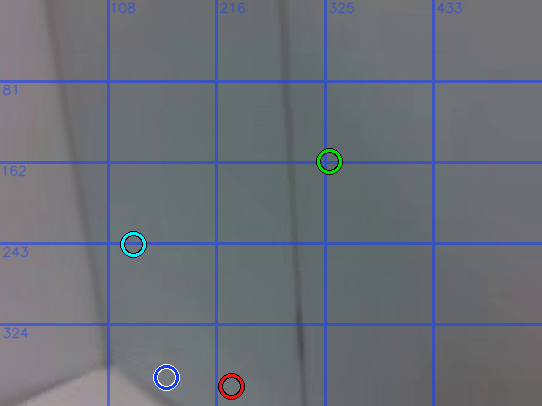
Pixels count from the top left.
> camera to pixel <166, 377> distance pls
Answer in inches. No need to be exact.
It's roughly 26 inches from the lens.
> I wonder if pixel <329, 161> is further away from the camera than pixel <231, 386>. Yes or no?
No
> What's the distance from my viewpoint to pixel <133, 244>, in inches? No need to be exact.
26 inches, roughly.
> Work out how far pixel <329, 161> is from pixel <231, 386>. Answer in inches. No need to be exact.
About 12 inches apart.
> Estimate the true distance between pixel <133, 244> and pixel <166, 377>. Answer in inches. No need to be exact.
Approximately 7 inches.
